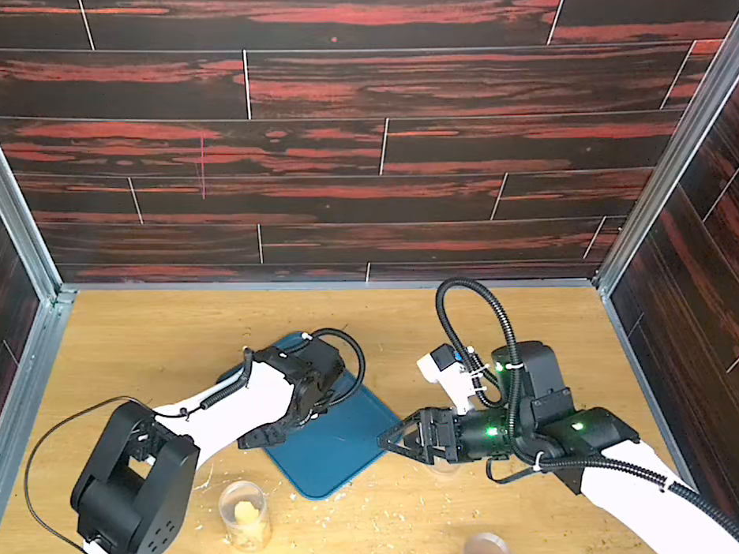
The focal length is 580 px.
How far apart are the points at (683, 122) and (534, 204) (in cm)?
25.6
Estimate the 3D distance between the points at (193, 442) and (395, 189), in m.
0.696
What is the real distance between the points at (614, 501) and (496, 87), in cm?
66.4
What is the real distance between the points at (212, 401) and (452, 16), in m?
0.646
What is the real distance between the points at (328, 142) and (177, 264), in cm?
41.3
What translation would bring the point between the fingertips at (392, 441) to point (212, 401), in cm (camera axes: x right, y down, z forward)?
-21.2, -7.1, -17.4
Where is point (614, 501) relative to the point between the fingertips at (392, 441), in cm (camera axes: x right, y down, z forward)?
16.9, 1.5, -23.3
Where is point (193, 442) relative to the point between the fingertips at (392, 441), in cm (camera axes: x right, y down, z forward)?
-22.1, -3.9, -23.2
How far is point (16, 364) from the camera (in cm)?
114.0
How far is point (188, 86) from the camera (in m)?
0.894
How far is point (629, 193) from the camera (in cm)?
108.3
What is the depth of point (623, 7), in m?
0.824
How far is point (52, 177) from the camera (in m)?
1.043
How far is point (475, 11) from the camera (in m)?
0.821
